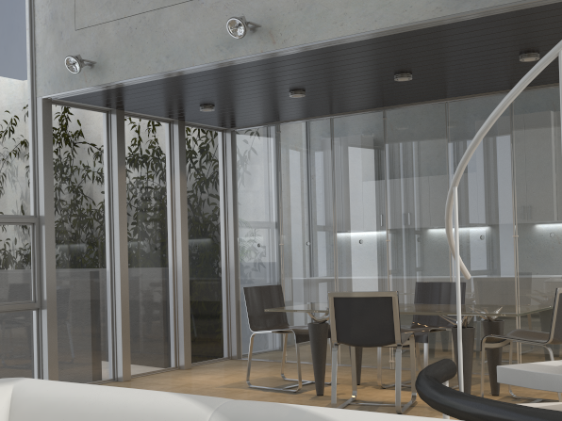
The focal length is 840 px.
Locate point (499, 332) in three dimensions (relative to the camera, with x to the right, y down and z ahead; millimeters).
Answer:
(1786, 1003, 6816)

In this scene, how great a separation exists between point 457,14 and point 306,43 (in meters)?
1.13

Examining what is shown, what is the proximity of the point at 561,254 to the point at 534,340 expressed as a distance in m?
1.48

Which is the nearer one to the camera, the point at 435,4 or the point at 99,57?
the point at 435,4

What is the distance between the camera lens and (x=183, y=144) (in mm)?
9114

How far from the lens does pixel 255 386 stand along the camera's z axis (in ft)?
24.8

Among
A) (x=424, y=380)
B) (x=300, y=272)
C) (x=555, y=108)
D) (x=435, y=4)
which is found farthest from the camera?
(x=300, y=272)

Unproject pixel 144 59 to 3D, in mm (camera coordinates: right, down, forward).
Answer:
(-1108, -1225, 6846)

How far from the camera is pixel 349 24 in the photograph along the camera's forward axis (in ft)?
18.9

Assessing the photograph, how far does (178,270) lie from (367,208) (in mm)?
2132

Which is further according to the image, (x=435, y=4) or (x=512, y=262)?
(x=512, y=262)

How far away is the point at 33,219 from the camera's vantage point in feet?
24.6

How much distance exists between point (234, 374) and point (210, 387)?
831 mm

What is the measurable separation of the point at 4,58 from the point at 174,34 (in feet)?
5.76

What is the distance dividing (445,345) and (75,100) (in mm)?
4266

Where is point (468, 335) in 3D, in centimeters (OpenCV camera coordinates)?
(141, 95, 629)

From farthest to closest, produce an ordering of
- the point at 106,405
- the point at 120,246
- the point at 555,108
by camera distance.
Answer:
the point at 120,246 → the point at 555,108 → the point at 106,405

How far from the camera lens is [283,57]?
6.34 metres

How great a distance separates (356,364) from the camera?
7.57 m

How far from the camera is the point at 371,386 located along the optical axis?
749cm

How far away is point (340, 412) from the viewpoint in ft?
8.62

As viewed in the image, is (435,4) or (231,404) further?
(435,4)

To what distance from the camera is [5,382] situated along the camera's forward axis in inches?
138
